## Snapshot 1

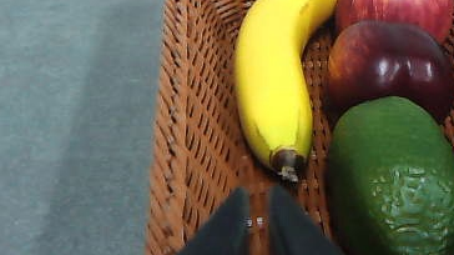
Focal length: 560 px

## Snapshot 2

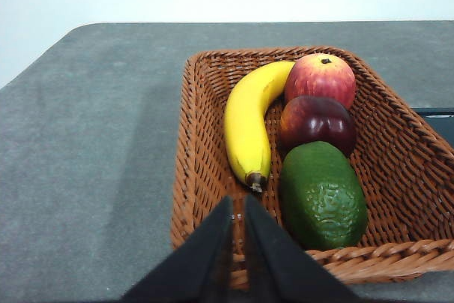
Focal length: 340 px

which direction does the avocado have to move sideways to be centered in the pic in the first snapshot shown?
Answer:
left
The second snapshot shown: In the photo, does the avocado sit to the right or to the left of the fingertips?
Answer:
right
